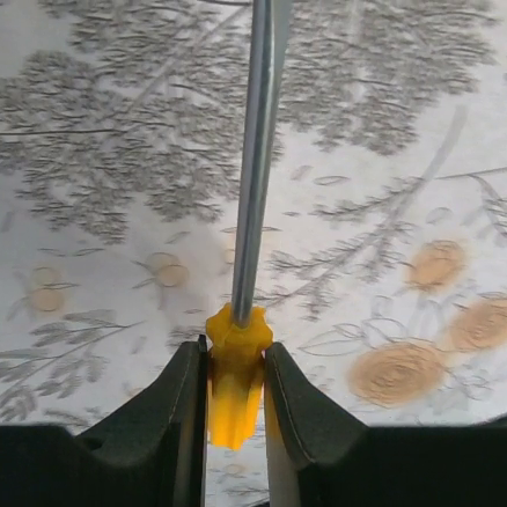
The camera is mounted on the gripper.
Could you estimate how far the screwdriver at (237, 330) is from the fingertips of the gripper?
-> 14 mm
